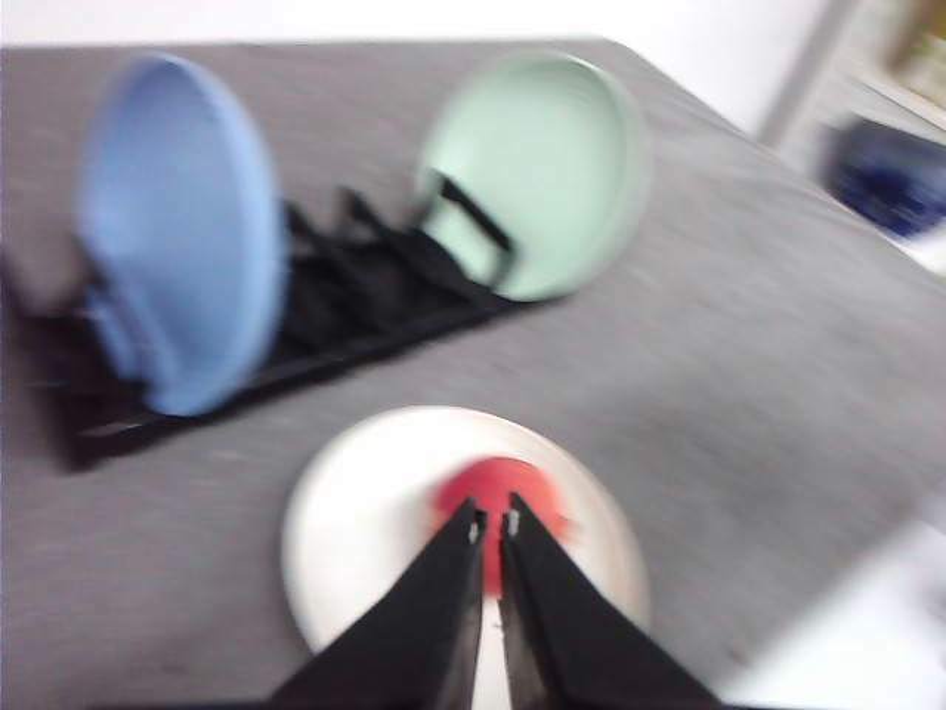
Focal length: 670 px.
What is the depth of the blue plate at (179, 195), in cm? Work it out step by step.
Real size ≈ 20.3 cm
Opposite edges: (158, 55), (204, 411)
Size in pixels = √((204 - 158)² + (411 - 55)²) = 359 px
Distance = focal length · real size / size in pixels = 670 · 20.3 / 359 = 37.9 cm
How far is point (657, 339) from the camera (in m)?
0.61
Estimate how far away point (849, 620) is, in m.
0.46
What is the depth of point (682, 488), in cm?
49.8
